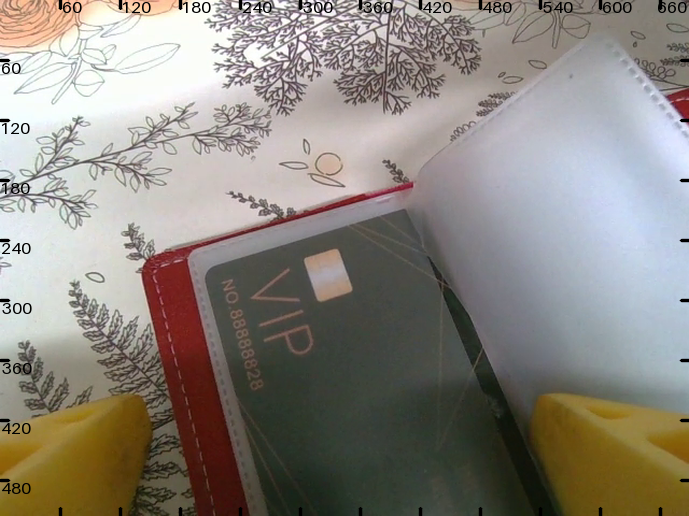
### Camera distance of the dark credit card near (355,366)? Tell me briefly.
The depth of the dark credit card near (355,366) is 3.6in.

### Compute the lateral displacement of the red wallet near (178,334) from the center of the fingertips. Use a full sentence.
Centering the tool tip on the red wallet near (178,334) calls for a sideways translation of 1.6in left.

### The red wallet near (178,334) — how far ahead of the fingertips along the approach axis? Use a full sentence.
The approach-axis offset between the TCP and the red wallet near (178,334) is 0.4in.

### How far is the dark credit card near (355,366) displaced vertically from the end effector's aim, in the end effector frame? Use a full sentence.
In the wrist view, the vertical jog that puts the tool tip in line with the dark credit card near (355,366) is 0.4in up.

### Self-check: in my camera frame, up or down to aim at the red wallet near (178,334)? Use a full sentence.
In the wrist camera image, pointing straight at the red wallet near (178,334) requires the gripper to move up.

